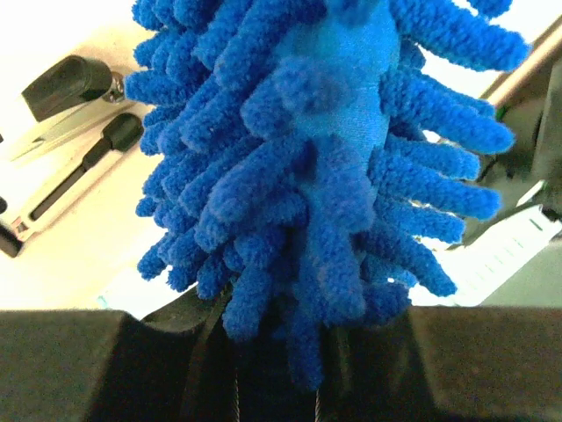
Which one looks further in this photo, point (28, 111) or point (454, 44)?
point (28, 111)

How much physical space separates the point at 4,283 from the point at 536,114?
492 mm

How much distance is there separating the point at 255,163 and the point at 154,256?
0.049m

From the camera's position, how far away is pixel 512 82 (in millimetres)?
283

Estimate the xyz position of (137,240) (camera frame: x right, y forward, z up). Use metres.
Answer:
(-0.138, 0.330, -0.029)

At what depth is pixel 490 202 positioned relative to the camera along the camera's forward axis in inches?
3.40

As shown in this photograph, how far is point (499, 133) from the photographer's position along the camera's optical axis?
0.257 feet

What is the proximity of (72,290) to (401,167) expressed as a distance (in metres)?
0.363

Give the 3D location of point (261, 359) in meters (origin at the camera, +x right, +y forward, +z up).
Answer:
(-0.005, 0.090, -0.039)

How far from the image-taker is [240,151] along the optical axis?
0.266ft

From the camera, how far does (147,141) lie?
107 mm

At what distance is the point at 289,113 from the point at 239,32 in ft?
0.070

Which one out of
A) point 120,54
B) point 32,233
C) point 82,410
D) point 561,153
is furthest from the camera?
point 32,233

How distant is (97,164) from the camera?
308 mm

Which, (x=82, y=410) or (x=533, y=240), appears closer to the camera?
(x=82, y=410)

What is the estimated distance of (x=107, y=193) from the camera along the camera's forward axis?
32.4 centimetres

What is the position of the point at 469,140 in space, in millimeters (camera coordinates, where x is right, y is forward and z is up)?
(43, 79, 16)

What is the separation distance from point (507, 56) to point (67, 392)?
0.084 meters

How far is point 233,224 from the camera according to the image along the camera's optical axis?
76 millimetres

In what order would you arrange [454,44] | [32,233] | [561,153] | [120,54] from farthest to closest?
1. [32,233]
2. [120,54]
3. [561,153]
4. [454,44]

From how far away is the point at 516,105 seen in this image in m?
0.274

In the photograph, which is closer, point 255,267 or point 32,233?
point 255,267

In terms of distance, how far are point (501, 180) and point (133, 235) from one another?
33.3 centimetres
